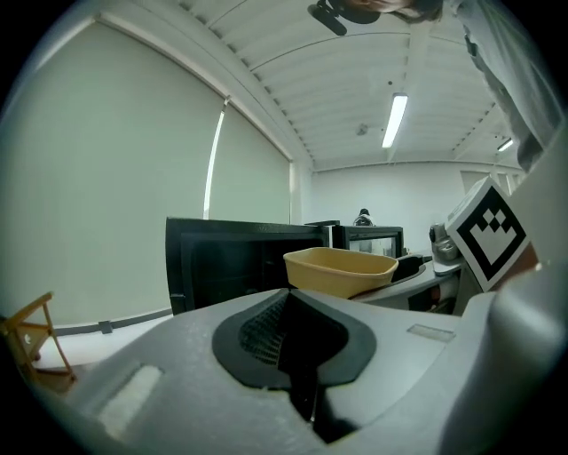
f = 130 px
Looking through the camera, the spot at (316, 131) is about 2.17 m away.
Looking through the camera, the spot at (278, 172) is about 2.22 m away.
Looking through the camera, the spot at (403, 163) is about 2.42 m away.
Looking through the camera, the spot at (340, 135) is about 2.19 m away.
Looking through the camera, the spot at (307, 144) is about 2.56 m away.
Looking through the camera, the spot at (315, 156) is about 3.01 m away.
